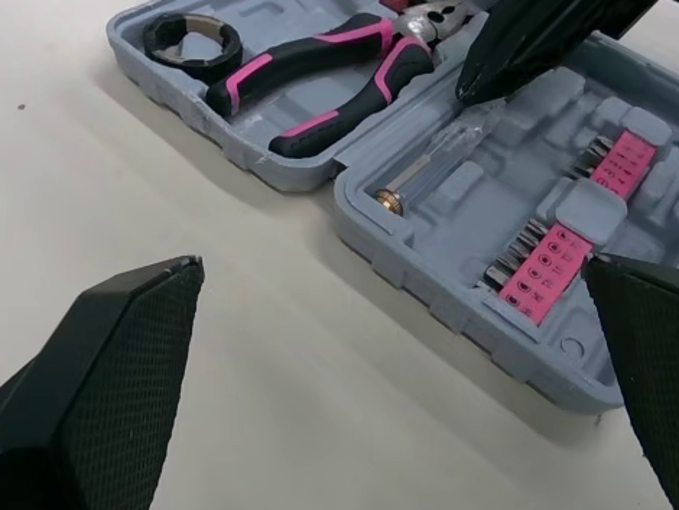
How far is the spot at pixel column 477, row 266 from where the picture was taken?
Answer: about 19.4 cm
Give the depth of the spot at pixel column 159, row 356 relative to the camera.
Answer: about 8.2 cm
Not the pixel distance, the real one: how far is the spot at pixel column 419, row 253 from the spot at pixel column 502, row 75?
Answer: about 8.6 cm
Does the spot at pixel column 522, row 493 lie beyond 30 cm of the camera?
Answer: no
